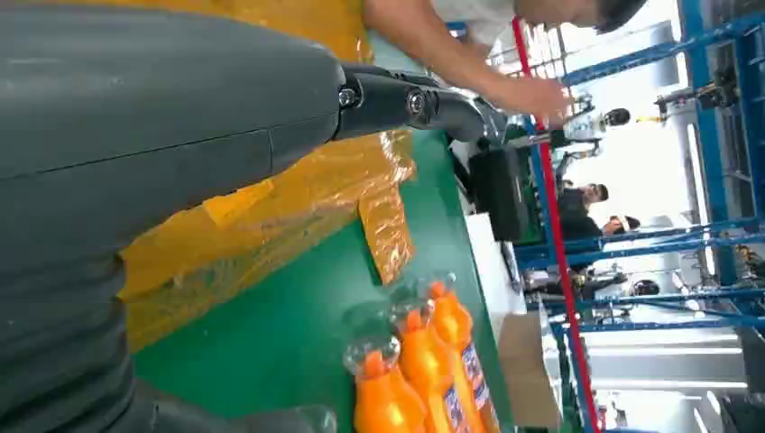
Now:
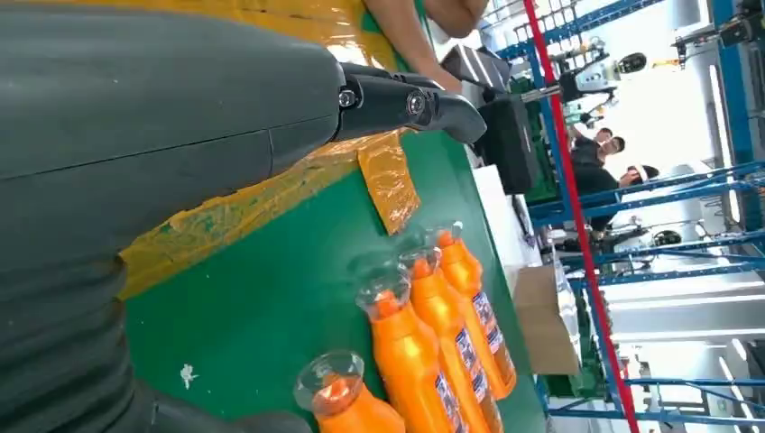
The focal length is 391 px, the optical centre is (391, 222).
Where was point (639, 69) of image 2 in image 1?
[623, 122]
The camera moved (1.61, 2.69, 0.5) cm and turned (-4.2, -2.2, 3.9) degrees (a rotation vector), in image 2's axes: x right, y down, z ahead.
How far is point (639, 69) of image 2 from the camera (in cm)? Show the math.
Match in image 1: (623, 122)
Lens distortion: small
Without the rotation = (623, 122) rotated by (4.2, 2.2, -3.9) degrees = (641, 71)
Shift in x = 641 - 639 = 2 px, too small to triangulate
Depth ~ 230.1 cm
